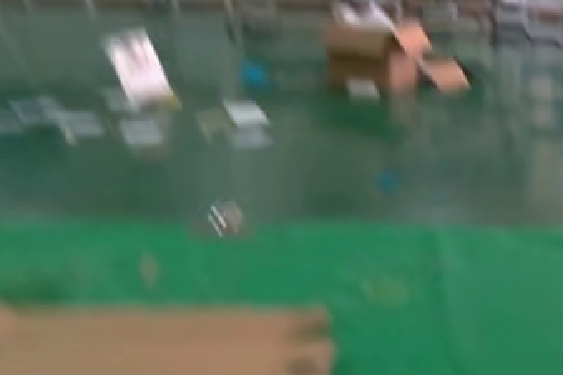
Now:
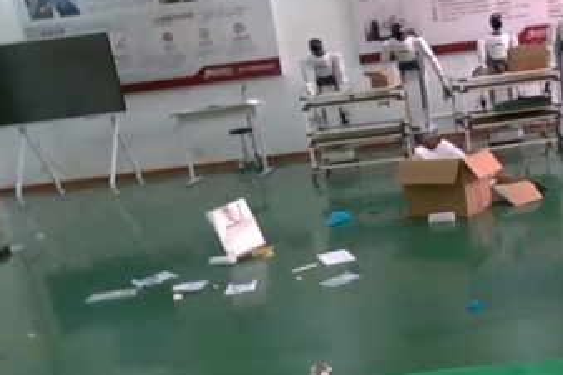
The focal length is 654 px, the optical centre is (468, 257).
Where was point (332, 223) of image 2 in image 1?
[246, 78]
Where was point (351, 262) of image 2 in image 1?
[263, 123]
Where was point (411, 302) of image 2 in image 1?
[322, 171]
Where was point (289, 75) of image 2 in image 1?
out of view
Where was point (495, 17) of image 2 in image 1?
out of view
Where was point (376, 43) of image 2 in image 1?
out of view
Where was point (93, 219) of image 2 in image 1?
out of view
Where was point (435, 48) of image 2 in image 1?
out of view
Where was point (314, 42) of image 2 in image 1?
out of view
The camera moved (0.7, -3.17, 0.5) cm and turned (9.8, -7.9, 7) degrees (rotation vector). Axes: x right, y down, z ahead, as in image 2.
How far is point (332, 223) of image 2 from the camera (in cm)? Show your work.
Same point in image 1: (246, 78)
Lens distortion: small
Corrected for the turn = (246, 78) rotated by (-9.8, 7.9, -7) degrees = (335, 219)
Disparity in y = 219 - 223 = -4 px, too small to triangulate
Estimated depth ≈ 456.3 cm
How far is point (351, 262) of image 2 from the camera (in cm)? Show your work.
Same point in image 1: (263, 123)
Lens distortion: small
Corrected for the turn = (263, 123) rotated by (-9.8, 7.9, -7) degrees = (354, 258)
Disparity in y = 258 - 262 = -4 px, too small to triangulate
Estimated depth ≈ 379.1 cm
